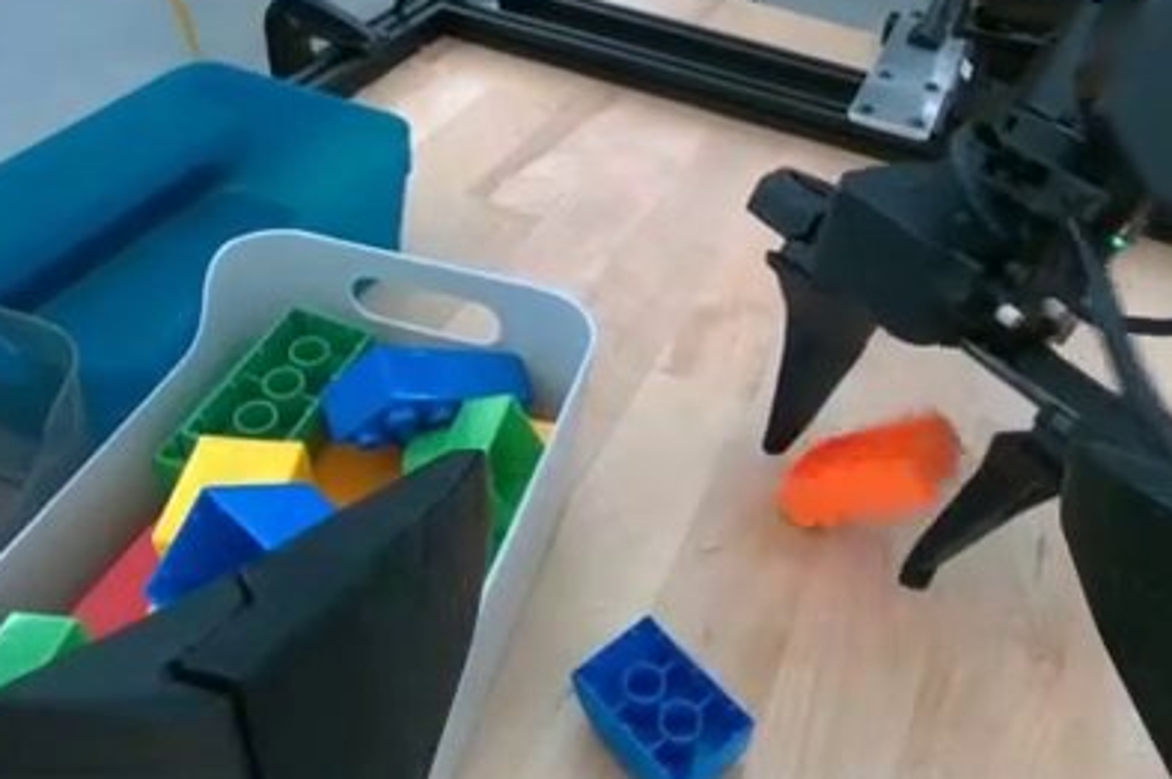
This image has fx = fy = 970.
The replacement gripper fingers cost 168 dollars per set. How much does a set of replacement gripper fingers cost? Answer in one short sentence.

A set of replacement gripper fingers costs 168 dollars.

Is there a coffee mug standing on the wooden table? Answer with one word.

No

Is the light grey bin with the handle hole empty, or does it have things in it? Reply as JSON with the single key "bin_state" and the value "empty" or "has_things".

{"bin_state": "has_things"}

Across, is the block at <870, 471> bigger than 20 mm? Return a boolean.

true

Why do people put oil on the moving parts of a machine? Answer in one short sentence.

Oil reduces friction and wear between the moving parts.

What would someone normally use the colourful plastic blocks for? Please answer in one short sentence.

They are normally used as toys for building things.

